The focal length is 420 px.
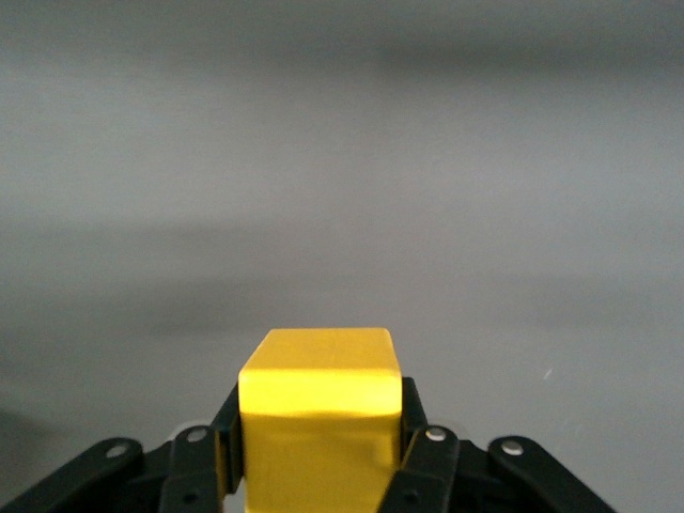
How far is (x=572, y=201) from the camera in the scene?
0.409 m

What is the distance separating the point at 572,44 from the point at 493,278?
0.229 metres

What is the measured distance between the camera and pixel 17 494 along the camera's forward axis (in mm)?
497

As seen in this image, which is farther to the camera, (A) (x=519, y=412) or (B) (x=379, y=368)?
(A) (x=519, y=412)

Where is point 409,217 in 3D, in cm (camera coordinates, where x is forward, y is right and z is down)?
(41.2, 6.5, -4.0)

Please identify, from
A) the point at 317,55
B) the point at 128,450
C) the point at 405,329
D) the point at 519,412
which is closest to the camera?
the point at 128,450

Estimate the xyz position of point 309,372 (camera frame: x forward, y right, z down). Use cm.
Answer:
(12.2, -1.0, 3.4)

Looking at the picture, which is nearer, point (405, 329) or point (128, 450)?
point (128, 450)

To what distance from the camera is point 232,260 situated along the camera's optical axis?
0.423m

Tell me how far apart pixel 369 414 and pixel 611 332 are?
1.428ft

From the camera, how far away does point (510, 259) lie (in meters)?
0.424

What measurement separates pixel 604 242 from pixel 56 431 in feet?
2.106

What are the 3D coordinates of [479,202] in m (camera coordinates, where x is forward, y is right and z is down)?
(0.409, 0.133, -0.055)

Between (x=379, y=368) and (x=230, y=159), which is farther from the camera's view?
(x=230, y=159)

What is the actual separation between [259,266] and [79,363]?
23.4cm

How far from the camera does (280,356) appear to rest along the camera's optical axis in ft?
0.445

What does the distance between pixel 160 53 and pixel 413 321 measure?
0.355 metres

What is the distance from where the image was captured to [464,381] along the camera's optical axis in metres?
0.463

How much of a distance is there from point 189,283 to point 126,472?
0.341 metres

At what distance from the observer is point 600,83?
381mm

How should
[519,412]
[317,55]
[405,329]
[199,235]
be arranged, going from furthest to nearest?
[519,412], [405,329], [199,235], [317,55]

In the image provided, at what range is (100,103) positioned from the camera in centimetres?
38.2

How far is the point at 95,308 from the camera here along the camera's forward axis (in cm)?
43.6
